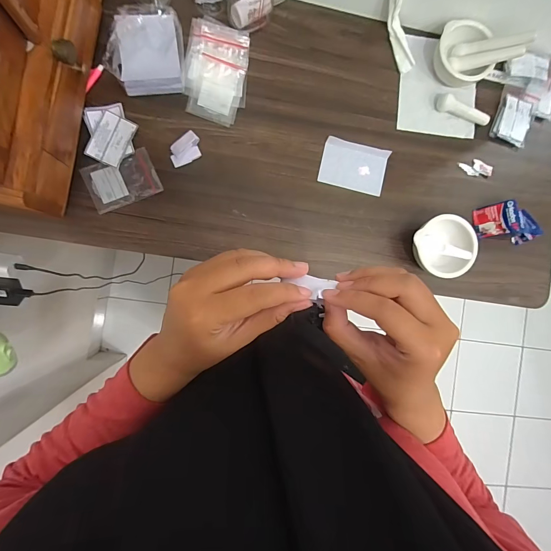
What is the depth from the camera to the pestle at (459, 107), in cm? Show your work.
Edge pixels: (435, 99), (490, 118)
Actual span across the line of sight ≈ 9.9 cm
Span in the image = √((490 - 435)² + (118 - 99)²) = 58 px
Focal length ≈ 320 px
Depth = focal length × actual span / span in the image = 320 × 9.9 / 58 = 54.6 cm
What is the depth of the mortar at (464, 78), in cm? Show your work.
Edge pixels: (463, 19), (463, 86)
Actual span across the line of sight ≈ 11.3 cm
Span in the image = 86 - 19 = 67 px
Depth = focal length × actual span / span in the image = 320 × 11.3 / 67 = 54.0 cm
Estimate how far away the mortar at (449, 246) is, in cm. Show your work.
Edge pixels: (412, 246), (478, 246)
Actual span across the line of sight ≈ 10.9 cm
Span in the image = 478 - 412 = 66 px
Depth = focal length × actual span / span in the image = 320 × 10.9 / 66 = 52.8 cm
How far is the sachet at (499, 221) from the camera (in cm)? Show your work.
Edge pixels: (472, 219), (520, 219)
Actual span across the line of sight ≈ 8.2 cm
Span in the image = 520 - 472 = 48 px
Depth = focal length × actual span / span in the image = 320 × 8.2 / 48 = 54.7 cm
